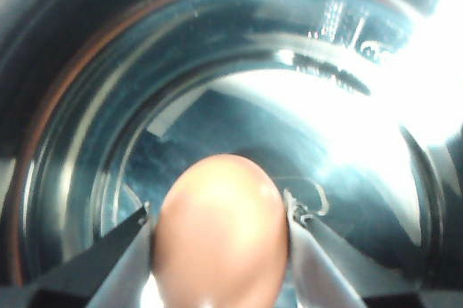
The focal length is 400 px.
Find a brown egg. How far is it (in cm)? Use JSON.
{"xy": [220, 245], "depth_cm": 10.8}
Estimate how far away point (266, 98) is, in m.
0.17
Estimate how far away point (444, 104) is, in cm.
13.4
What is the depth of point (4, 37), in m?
0.11
